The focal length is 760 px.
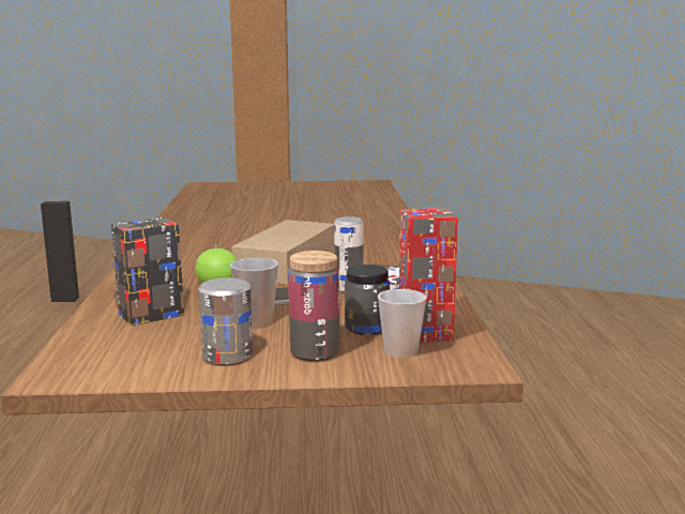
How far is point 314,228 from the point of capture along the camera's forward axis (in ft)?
5.303

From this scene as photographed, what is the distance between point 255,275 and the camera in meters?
1.189

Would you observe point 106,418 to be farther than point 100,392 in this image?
Yes

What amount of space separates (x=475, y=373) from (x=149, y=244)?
0.552m

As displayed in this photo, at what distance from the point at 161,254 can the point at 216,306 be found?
23.1 cm

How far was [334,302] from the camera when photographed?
1.080 meters

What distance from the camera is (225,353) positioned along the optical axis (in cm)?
107.1

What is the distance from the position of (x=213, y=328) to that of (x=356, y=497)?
1260mm

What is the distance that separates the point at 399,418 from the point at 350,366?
160.8 centimetres

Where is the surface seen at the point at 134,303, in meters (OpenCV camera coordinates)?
(-0.336, 0.075, 1.230)

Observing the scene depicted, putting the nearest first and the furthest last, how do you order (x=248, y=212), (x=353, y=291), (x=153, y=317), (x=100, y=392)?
(x=100, y=392) → (x=353, y=291) → (x=153, y=317) → (x=248, y=212)

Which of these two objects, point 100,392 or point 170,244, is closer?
point 100,392

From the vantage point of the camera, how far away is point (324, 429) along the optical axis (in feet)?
8.343

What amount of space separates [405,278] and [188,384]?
35.7 centimetres

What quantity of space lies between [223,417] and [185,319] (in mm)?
1449

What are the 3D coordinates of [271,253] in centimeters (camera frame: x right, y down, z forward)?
(-13.5, -0.7, 144.6)

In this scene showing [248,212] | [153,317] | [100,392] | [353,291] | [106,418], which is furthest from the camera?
[106,418]

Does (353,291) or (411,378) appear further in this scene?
(353,291)

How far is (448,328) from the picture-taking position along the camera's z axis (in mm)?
1162

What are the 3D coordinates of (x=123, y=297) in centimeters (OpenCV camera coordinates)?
(-35.8, 6.6, 124.7)

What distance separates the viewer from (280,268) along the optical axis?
56.96 inches

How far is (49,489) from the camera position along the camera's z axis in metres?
2.202

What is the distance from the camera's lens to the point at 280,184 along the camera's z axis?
252.1 cm
